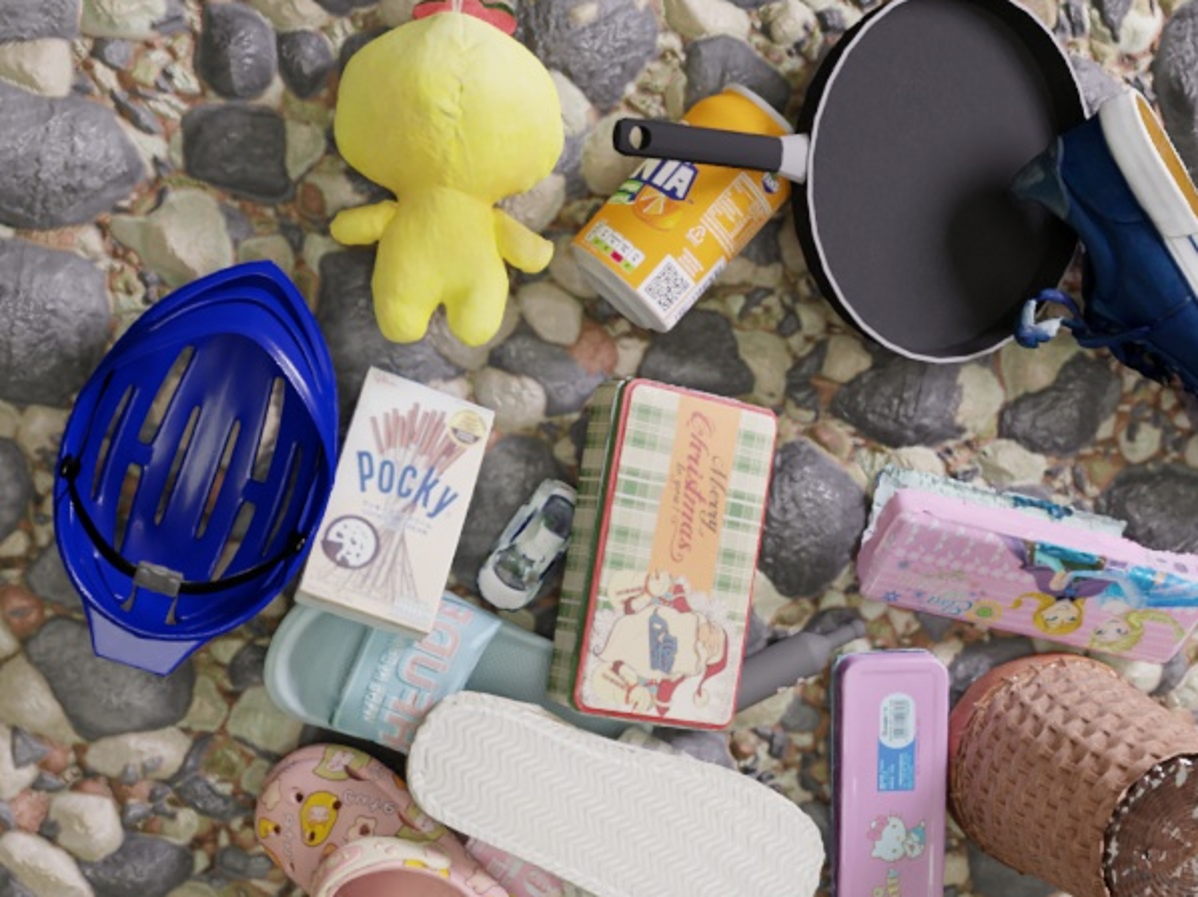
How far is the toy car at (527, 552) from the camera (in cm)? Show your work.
Edges: (569, 484), (493, 607)
Physical size across the view ≈ 9.0 cm
Size in the image = √((569 − 493)² + (607 − 484)²) = 145 px
Focal length ≈ 1840 px
Depth = focal length × physical size / size in the image = 1840 × 9.0 / 145 = 114.2 cm
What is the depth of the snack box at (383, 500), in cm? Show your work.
Edges: (434, 388), (360, 621)
Physical size across the view ≈ 14.5 cm
Size in the image = √((434 − 360)² + (621 − 388)²) = 244 px
Depth = focal length × physical size / size in the image = 1840 × 14.5 / 244 = 109.3 cm
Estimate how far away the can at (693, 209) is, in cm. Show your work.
Edges: (771, 105), (601, 297)
Physical size across the view ≈ 15.5 cm
Size in the image = √((771 − 601)² + (297 − 105)²) = 256 px
Depth = focal length × physical size / size in the image = 1840 × 15.5 / 256 = 111.4 cm
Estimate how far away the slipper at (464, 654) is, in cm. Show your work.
Edges: (265, 659), (622, 727)
Physical size across the view ≈ 22.2 cm
Size in the image = √((622 − 265)² + (727 − 659)²) = 363 px
Depth = focal length × physical size / size in the image = 1840 × 22.2 / 363 = 112.5 cm
